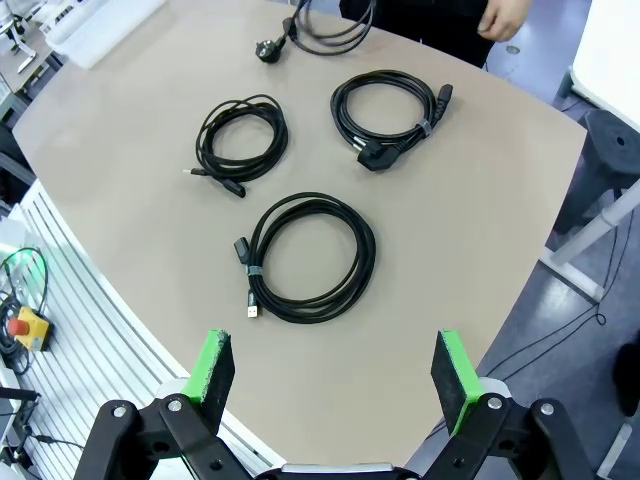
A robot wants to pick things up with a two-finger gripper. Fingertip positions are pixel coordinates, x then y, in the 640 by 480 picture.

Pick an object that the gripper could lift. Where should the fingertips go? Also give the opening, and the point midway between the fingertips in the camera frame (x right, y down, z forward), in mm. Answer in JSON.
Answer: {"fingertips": [[292, 184], [303, 235]], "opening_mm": 74, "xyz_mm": [-30, -51, 451]}

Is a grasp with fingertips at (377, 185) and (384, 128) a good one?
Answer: Yes

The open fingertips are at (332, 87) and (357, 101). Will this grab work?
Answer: Yes

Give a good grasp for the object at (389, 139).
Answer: [[324, 116], [356, 113]]

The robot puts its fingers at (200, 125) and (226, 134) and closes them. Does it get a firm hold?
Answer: Yes

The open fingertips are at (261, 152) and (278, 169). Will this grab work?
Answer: Yes

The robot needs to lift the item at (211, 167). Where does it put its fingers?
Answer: [[264, 125], [286, 110]]

